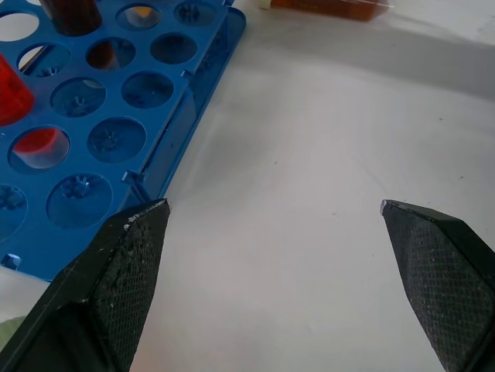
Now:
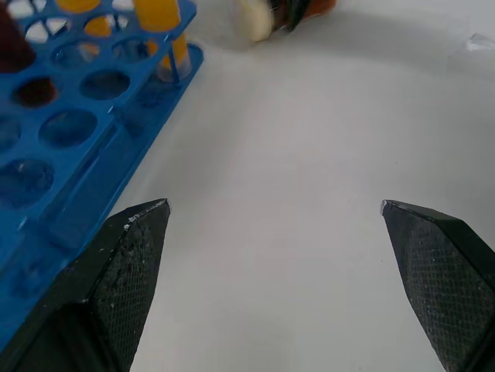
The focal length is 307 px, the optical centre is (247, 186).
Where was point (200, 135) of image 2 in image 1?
[250, 100]
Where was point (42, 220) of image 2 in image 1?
[141, 173]
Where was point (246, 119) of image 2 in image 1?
[291, 87]
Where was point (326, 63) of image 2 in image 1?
[363, 33]
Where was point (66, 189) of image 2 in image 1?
[155, 146]
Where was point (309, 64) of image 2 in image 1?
[347, 34]
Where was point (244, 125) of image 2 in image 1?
[290, 93]
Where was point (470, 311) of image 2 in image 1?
on the gripper
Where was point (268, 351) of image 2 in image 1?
[326, 287]
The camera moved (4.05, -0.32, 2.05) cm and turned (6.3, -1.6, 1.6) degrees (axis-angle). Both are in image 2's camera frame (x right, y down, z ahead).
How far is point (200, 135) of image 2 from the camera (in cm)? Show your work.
Match in image 1: (250, 100)
Lens distortion: small
Without the rotation = (250, 100) rotated by (-6.3, 1.6, -1.6) degrees = (257, 135)
Parallax in x = 257 - 200 = 57 px
Pixels from centre = 257 - 247 = 10 px
Depth = (focal length * move right - pixels from centre * move ahead) / parallax = (307 * 4.05 - 10 * 2.05) / 57 = (1243.35 - 20.5) / 57 = 1222.85 / 57 = 21.5 cm
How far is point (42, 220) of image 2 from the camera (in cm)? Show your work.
Match in image 1: (141, 173)
Lens distortion: small
Without the rotation = (141, 173) rotated by (-6.3, 1.6, -1.6) degrees = (150, 210)
Parallax in x = 150 - 42 = 108 px
Pixels from centre = 150 - 247 = -97 px
Depth = (focal length * move right - pixels from centre * move ahead) / parallax = (307 * 4.05 - (-97) * 2.05) / 108 = (1243.35 - (-198.85)) / 108 = 1442.2 / 108 = 13.4 cm
